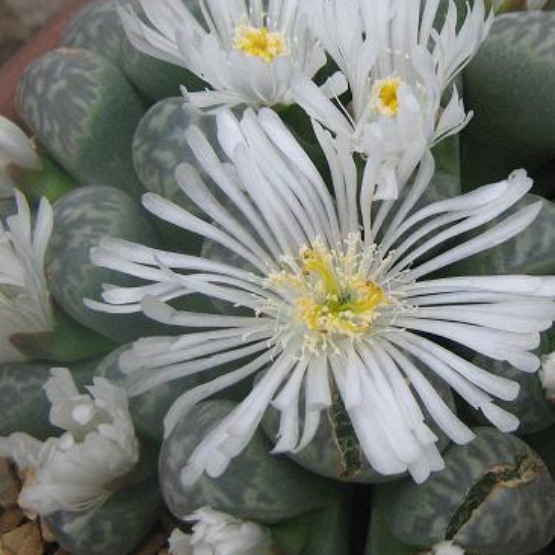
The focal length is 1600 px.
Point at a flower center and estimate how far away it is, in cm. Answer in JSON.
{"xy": [331, 292], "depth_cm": 13.3}
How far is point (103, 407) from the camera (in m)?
0.131
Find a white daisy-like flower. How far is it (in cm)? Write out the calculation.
Pixel: (328, 300)
Edges: (93, 254), (537, 336)
Size in the image = √((537 − 93)² + (336 − 254)²) = 452 px
Physical size ≈ 3.7 cm
Distance = focal length × physical size / size in the image = 1600 × 3.7 / 452 = 13.1 cm
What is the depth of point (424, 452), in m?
0.121
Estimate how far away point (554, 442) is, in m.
0.141
